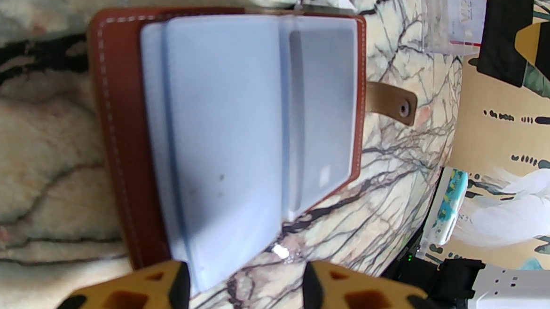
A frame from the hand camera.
So how far away from us is the card holder at [114, 122] in this picture? Answer in millimeters. Tell me briefly.
76 mm.
Left of the end effector or right of it, where's the card holder at [114, 122]? Answer in a sentence.
It's left for the card holder at [114, 122].
In image space from the wrist cam, does the gripper go up or down toward the card holder at [114, 122]? Answer in a sentence.
Go up to aim at the card holder at [114, 122].
